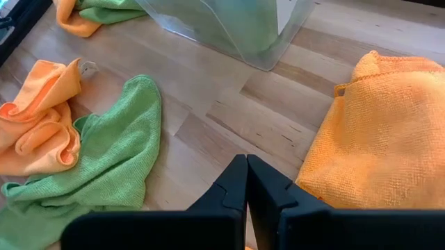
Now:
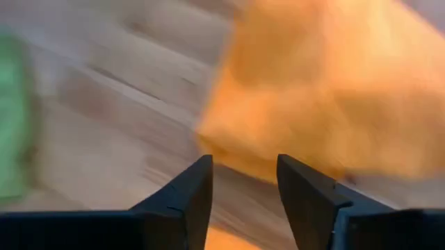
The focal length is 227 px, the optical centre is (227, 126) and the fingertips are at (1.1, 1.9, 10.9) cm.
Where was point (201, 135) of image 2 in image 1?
[305, 185]
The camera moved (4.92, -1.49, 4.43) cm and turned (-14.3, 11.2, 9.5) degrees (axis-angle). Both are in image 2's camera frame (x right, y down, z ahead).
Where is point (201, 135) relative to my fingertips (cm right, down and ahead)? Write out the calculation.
Match in image 1: (305, 185)
Lens distortion: small
Without the rotation = (305, 185) rotated by (14.3, -11.2, -9.5) degrees = (260, 117)
Parallax in x = 260 − 201 = 59 px
Pixels from centre = 260 − 227 = 33 px
Depth = (focal length × move right − pixels from centre × move ahead) ÷ parallax = (227 × 4.92 − 33 × 4.43) ÷ 59 = (1116.84 − 146.19) ÷ 59 = 970.65 ÷ 59 = 16.5 cm
Right of the camera = (x − centre x) × depth ÷ focal length = (201 − 227) × 16.5 ÷ 227 = -1.9 cm
Down from the camera = (y − centre y) × depth ÷ focal length = (135 − 126) × 16.5 ÷ 227 = 0.7 cm
Offset = (right, down, depth) − fingertips = (-1.9, 0.7, 16.5) − (1.1, 1.9, 10.9) = (-3.0, -1.2, 5.6) cm
Would closing now pinch that exact spot? no
